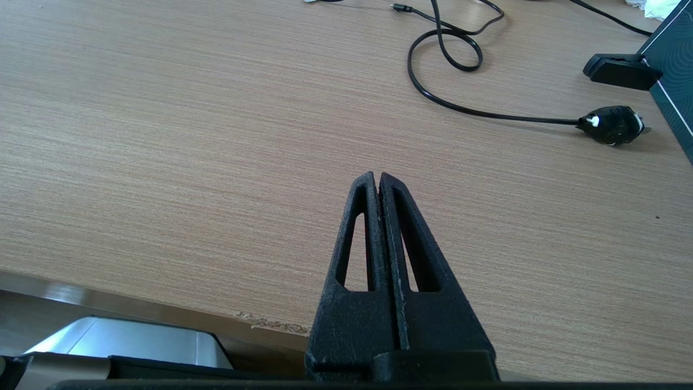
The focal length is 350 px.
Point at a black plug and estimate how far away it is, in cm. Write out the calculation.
Position in the image: (612, 123)
Edges: (602, 107), (622, 143)
Span in pixels = √((622 - 602)² + (143 - 107)²) = 41 px
Physical span ≈ 3.6 cm
Depth = focal length × physical span / span in pixels = 350 × 3.6 / 41 = 30.7 cm
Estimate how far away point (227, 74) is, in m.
0.308
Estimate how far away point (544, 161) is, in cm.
28.1
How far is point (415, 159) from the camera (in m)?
0.268
